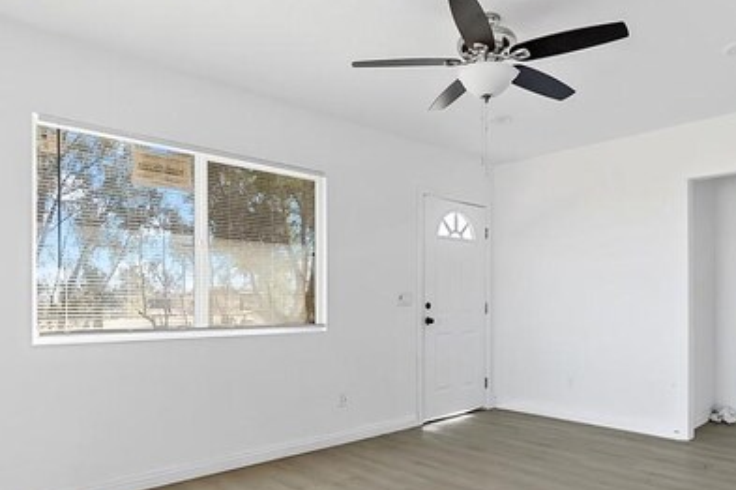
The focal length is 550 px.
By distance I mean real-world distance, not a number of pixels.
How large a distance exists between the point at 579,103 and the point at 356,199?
6.19 ft

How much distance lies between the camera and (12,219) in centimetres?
322

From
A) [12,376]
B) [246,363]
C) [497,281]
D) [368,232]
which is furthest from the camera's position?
[497,281]

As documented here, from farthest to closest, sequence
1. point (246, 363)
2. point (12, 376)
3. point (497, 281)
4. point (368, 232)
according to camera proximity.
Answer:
point (497, 281), point (368, 232), point (246, 363), point (12, 376)

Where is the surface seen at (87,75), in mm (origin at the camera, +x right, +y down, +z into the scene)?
(-1587, -956, 3499)

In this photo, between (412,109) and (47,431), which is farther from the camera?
(412,109)

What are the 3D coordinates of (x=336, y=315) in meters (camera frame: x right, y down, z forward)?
(-0.24, 0.57, 4.47)

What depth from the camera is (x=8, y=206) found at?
3.22m

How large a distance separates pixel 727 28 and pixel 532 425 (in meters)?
3.46

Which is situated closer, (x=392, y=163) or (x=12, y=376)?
(x=12, y=376)

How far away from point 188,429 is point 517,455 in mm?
2308

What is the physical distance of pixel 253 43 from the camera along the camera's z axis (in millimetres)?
3363

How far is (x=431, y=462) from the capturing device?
3.81 metres

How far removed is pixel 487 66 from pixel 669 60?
1.36 m

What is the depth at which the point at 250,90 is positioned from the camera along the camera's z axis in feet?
13.5

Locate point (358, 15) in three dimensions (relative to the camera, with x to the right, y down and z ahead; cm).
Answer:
(-3, -115, 295)

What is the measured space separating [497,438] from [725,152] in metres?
2.93

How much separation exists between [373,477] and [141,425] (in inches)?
57.9

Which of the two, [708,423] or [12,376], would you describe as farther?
[708,423]

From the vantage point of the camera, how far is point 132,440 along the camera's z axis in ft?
11.4

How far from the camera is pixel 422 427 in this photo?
4858mm

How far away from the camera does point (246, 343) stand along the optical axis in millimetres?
3996

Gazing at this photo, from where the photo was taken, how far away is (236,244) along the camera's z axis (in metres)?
4.12
